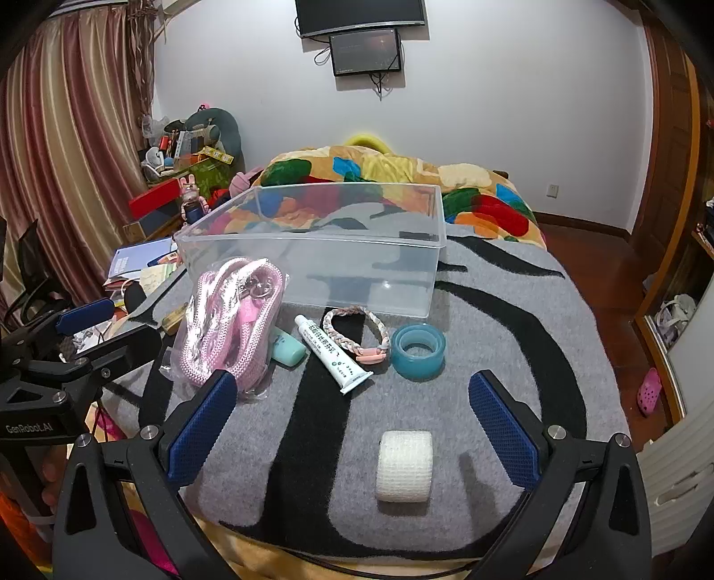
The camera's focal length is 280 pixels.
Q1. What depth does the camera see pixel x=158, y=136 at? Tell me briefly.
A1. Estimated at 1439 mm.

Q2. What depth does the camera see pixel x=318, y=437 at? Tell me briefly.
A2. Estimated at 152 mm.

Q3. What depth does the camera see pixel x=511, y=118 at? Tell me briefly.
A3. Estimated at 1225 mm.

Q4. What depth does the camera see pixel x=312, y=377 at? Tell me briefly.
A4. Estimated at 190 mm.

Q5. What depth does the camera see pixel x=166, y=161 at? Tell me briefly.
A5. Estimated at 1447 mm.

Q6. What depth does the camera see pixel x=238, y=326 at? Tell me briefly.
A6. Estimated at 198 mm.

